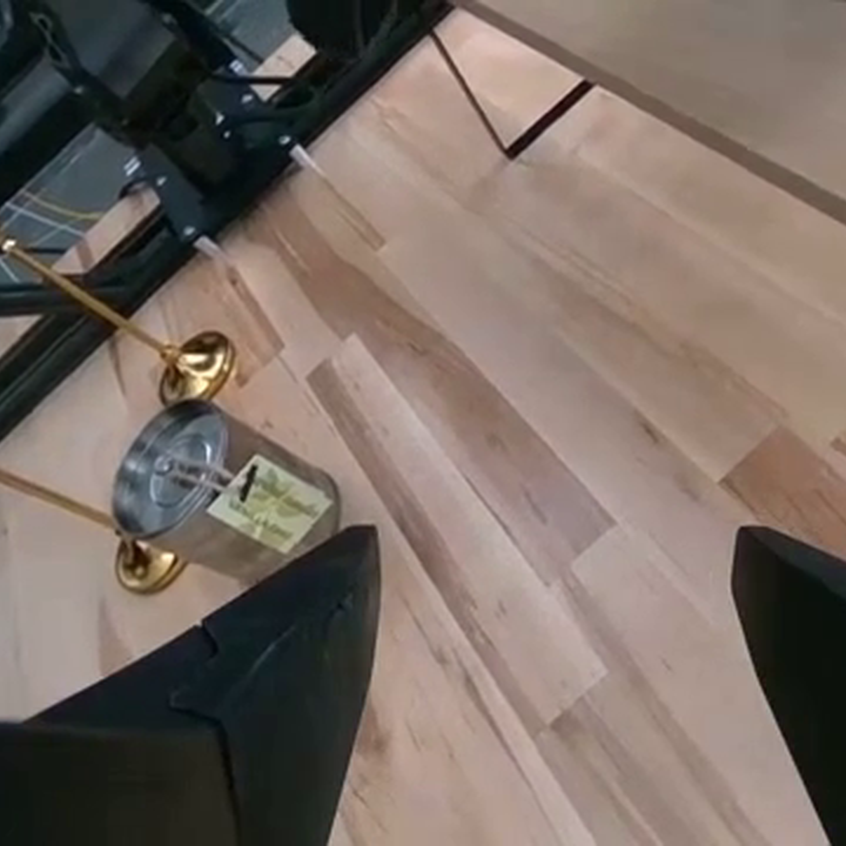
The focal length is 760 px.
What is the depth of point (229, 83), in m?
0.677
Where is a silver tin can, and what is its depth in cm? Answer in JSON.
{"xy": [226, 501], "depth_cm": 35.7}
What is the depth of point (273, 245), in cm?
59.4
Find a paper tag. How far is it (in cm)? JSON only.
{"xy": [283, 508], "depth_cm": 37.4}
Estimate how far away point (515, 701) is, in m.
0.332
